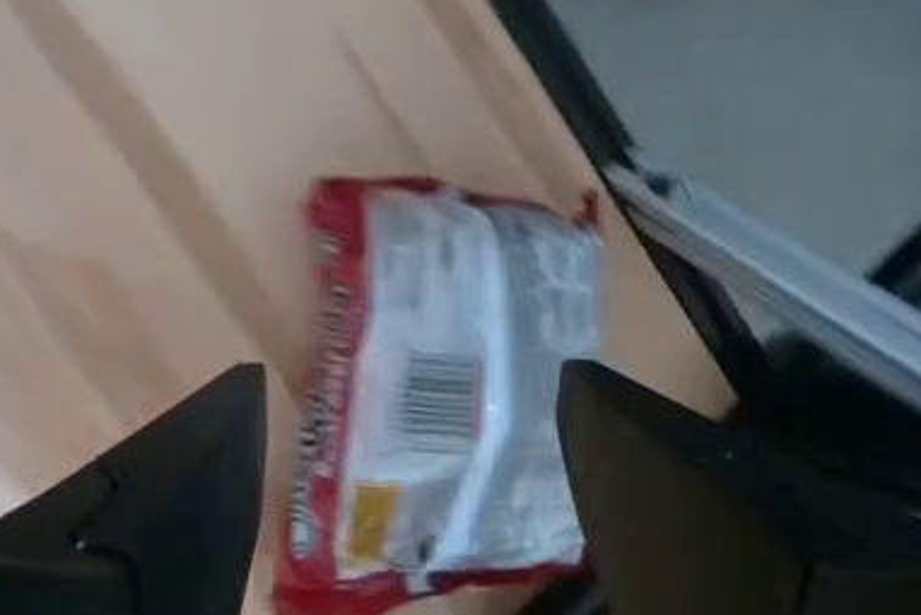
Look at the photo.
Which way is the red ramen packet, left or right of the gripper jaws?
Right.
What depth does the camera see the red ramen packet at? Report lengths in centimeters.
Roughly 25 centimetres.
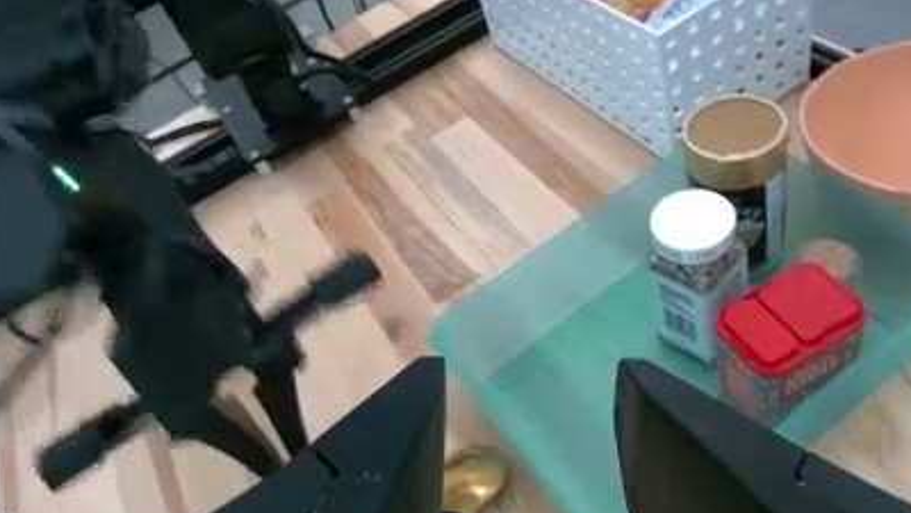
Which way is the red-lidded jar, left or right of the gripper jaws?
Right.
What depth does the camera see the spoon seen at column 474, row 477 at? Report lengths in centimeters.
Roughly 45 centimetres.
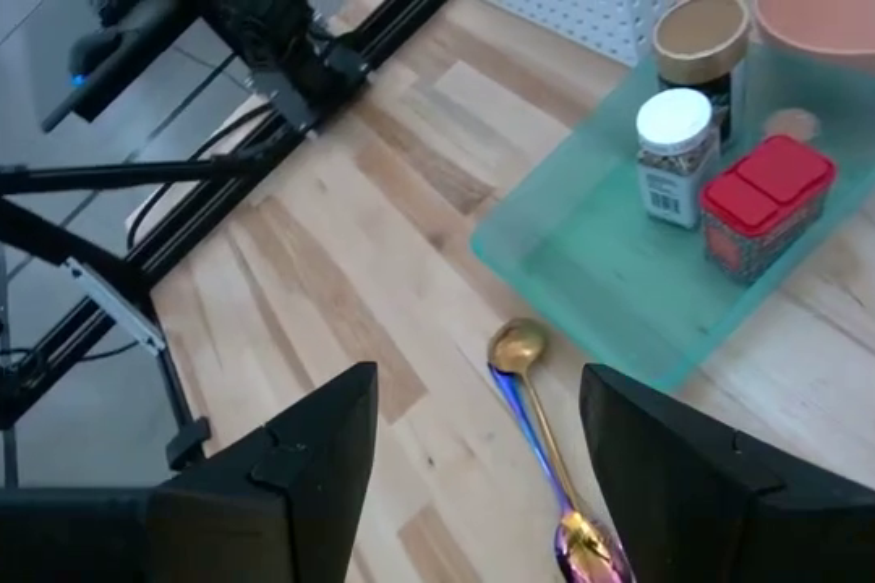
Which way is the white-lidded jar seen at column 678, row 159, left or right of the gripper jaws?
Right.
What depth does the camera see the white-lidded jar seen at column 678, row 159 at? Report lengths in centimeters.
Roughly 34 centimetres.
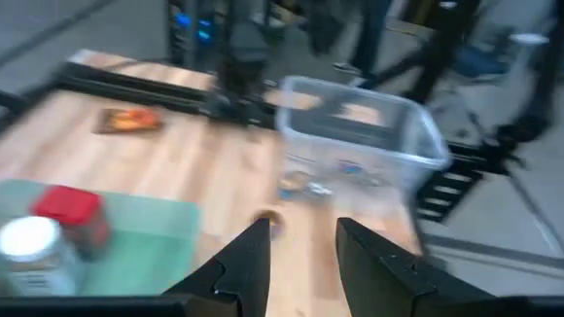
Which way is the red-capped jar seen at column 68, row 204, left or right of the gripper jaws?
Left.
What depth does the camera see the white-lidded spice jar seen at column 45, row 267 at? Report lengths in centimeters.
Roughly 31 centimetres.
